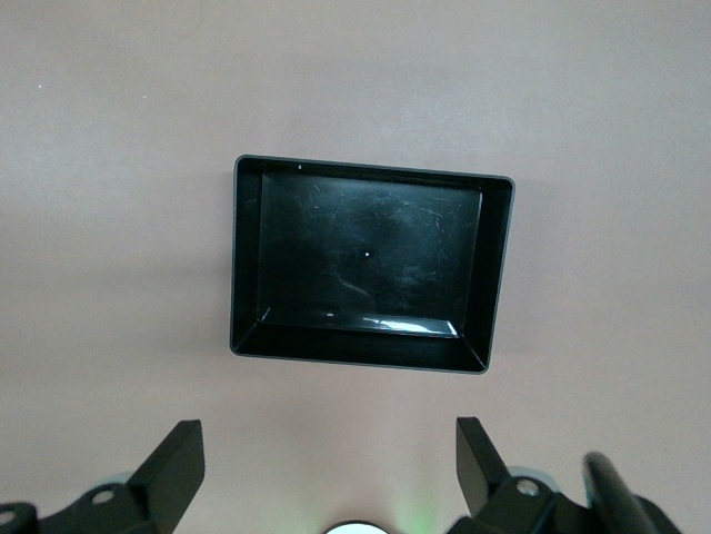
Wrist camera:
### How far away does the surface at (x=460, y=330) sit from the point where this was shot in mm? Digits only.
619

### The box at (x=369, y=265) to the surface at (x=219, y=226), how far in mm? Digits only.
216

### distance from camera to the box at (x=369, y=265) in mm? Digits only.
606

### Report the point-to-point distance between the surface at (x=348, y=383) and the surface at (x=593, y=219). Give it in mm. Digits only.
418

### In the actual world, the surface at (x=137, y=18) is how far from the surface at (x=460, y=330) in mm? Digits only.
601

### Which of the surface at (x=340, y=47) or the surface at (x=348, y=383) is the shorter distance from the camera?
surface at (x=340, y=47)

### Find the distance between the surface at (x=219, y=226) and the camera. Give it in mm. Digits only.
599

